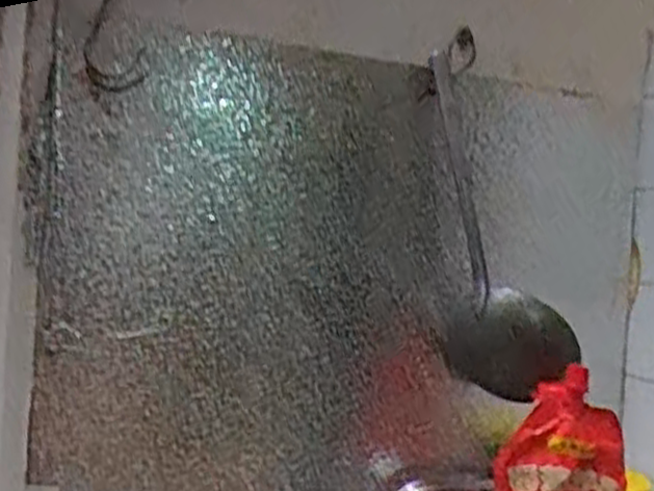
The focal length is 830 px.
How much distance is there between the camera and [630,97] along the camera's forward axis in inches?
31.45

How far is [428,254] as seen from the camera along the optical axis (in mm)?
766

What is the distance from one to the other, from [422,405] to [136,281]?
282 millimetres

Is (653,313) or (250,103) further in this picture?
(653,313)

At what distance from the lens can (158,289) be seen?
69.6cm

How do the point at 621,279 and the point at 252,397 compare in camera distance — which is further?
the point at 621,279

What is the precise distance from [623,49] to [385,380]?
383 millimetres

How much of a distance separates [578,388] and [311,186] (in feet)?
0.895

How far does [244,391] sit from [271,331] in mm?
59

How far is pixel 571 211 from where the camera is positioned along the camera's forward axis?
0.797 metres

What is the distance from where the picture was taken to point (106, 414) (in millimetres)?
692

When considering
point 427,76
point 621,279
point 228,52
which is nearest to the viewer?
point 228,52

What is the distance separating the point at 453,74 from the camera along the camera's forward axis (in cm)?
73.3

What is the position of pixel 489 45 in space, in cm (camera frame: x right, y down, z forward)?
(14.6, -18.0, 75.0)

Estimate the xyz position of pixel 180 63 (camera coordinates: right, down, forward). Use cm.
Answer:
(-11.1, -13.7, 62.1)

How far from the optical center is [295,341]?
728 millimetres

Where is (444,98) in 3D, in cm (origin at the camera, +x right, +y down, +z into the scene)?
(10.3, -12.9, 72.9)

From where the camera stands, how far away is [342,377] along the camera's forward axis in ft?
2.446

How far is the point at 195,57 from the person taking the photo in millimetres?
644

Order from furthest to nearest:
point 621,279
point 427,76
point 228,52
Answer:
point 621,279, point 427,76, point 228,52

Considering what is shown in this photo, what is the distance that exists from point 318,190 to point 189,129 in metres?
0.126

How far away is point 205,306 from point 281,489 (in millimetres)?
183

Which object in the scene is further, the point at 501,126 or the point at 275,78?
the point at 501,126
